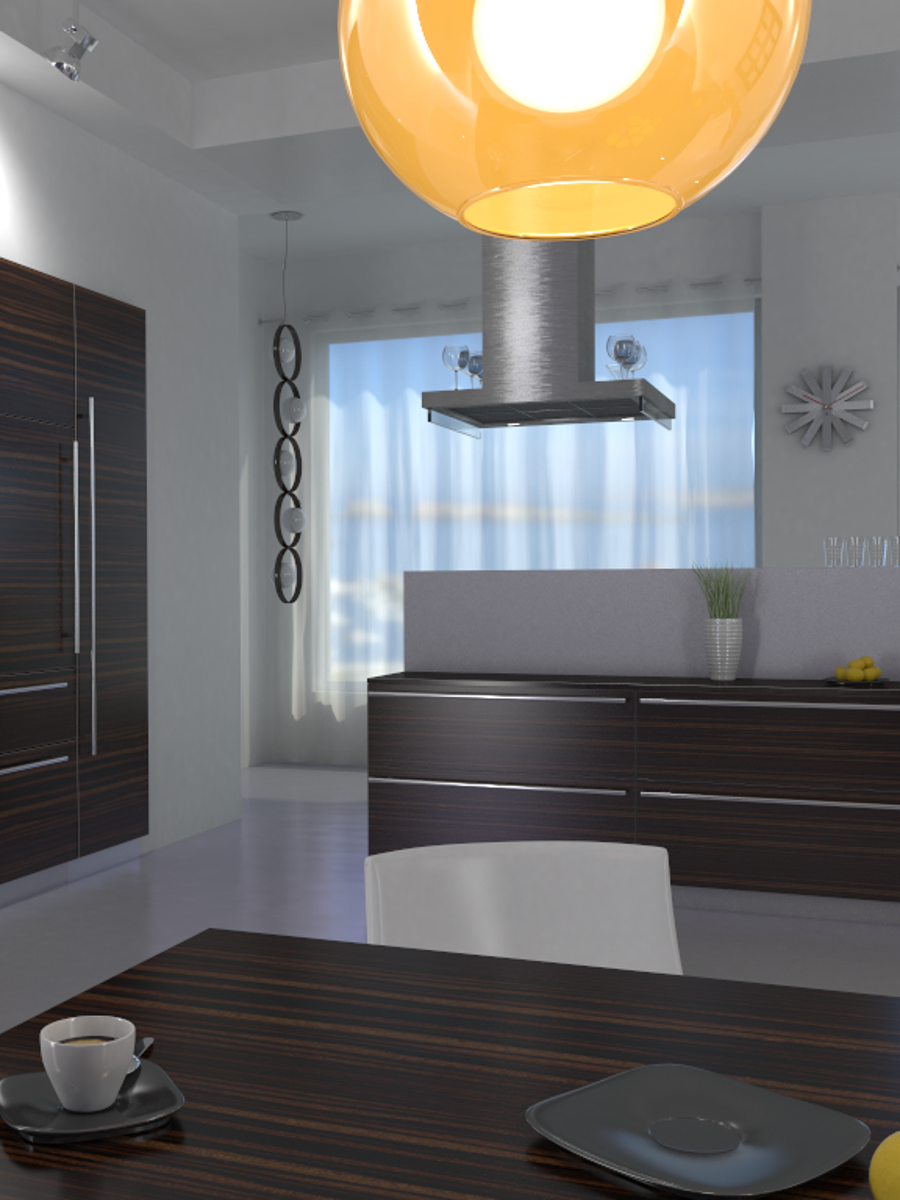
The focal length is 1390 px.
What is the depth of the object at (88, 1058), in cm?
120.6
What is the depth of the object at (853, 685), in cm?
525.2
